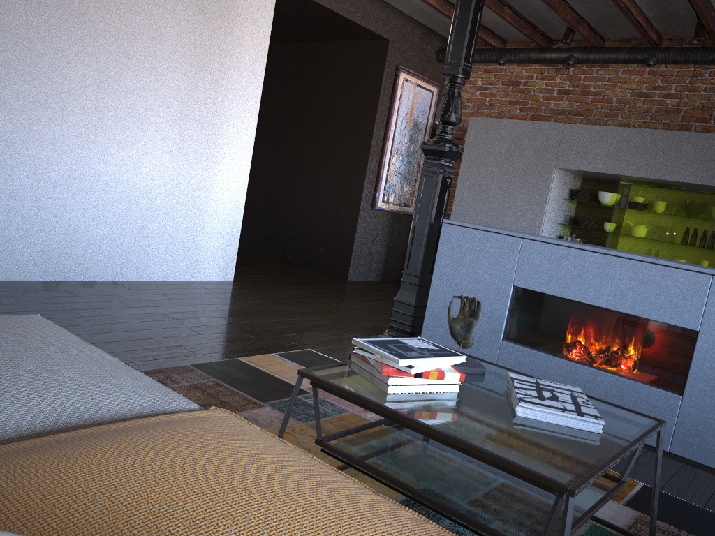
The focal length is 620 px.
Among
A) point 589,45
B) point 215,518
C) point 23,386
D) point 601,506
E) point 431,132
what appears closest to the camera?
point 215,518

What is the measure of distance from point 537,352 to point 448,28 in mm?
4402

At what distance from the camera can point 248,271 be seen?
581cm

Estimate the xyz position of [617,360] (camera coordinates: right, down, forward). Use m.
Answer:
(1.22, 0.42, 2.91)

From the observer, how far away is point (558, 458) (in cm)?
136

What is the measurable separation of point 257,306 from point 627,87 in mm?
3994

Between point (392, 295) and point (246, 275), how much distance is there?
1.38m

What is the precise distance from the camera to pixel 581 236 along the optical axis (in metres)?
5.98

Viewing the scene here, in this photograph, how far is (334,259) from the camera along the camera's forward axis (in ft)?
21.3

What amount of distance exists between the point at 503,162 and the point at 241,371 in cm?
376

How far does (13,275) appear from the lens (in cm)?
382

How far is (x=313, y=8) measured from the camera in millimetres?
5449

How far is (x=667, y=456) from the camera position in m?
2.73

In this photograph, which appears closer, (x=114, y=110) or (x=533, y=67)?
(x=114, y=110)

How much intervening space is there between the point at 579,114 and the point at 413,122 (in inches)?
65.0

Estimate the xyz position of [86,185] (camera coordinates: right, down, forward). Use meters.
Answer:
(-1.77, -0.56, 4.05)

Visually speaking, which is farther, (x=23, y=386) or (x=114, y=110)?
(x=114, y=110)

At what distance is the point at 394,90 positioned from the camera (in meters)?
6.23

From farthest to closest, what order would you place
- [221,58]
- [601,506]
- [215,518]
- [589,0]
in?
[589,0], [221,58], [601,506], [215,518]

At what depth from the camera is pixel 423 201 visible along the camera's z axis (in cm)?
378

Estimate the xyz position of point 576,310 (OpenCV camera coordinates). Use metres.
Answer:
(1.07, 0.19, 3.03)

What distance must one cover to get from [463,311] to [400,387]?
0.58 m
